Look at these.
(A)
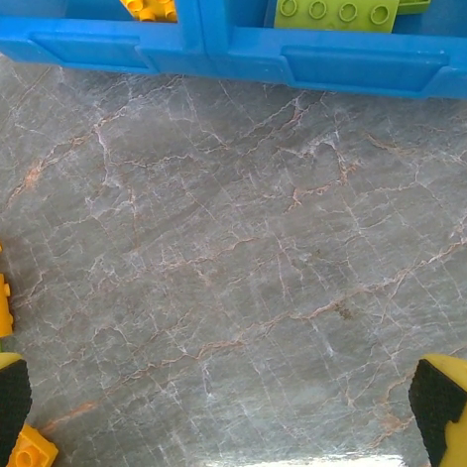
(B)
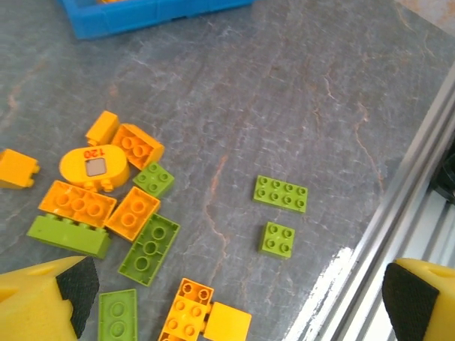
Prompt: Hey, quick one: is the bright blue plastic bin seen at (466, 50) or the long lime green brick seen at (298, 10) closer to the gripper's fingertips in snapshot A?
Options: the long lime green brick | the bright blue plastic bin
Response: the bright blue plastic bin

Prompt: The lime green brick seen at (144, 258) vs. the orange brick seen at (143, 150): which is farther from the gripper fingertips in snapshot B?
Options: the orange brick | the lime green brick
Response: the orange brick

